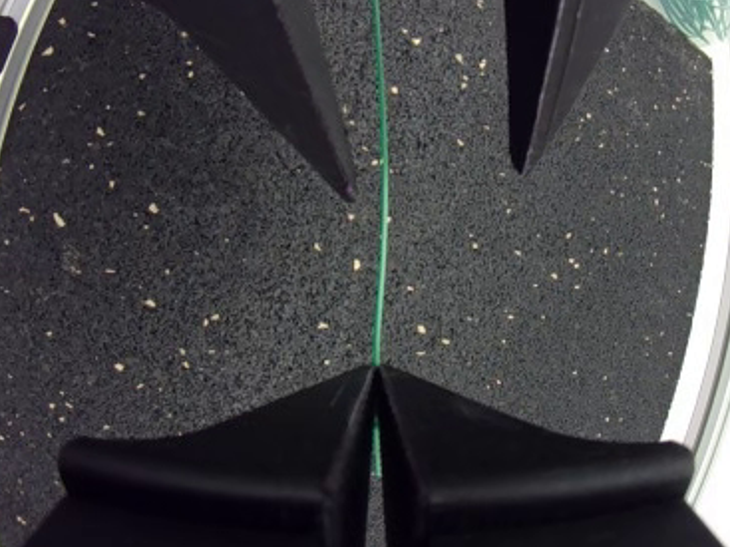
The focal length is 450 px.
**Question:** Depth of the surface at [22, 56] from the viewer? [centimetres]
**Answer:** 19.2 centimetres

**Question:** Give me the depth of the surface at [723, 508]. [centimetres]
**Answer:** 36.2 centimetres

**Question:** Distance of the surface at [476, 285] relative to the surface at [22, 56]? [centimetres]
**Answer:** 33.1 centimetres

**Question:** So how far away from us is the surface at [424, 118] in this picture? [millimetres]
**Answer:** 272 millimetres

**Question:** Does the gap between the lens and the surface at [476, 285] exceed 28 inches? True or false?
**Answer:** False

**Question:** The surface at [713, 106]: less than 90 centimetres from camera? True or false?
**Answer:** True

